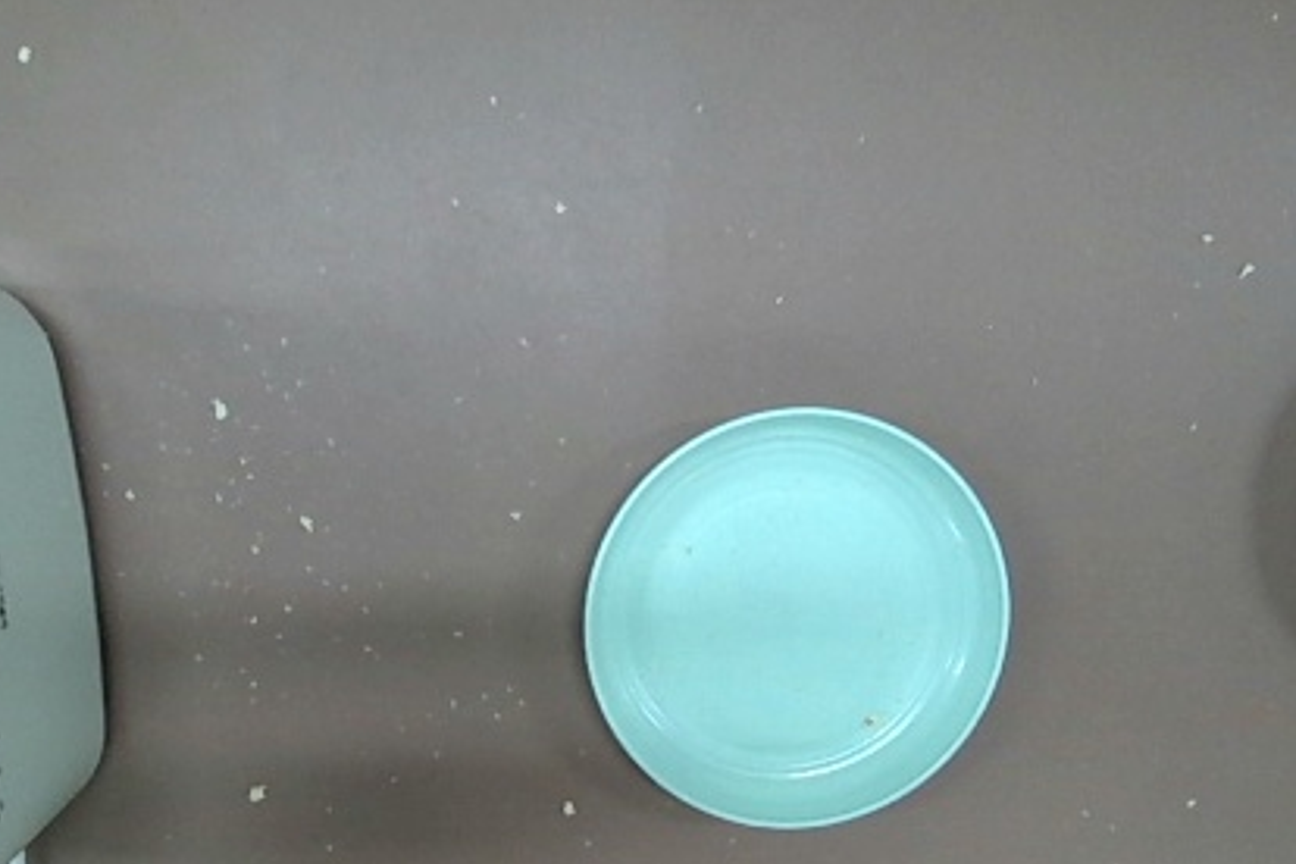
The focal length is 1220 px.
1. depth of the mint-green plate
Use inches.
22.7
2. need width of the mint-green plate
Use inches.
7.8
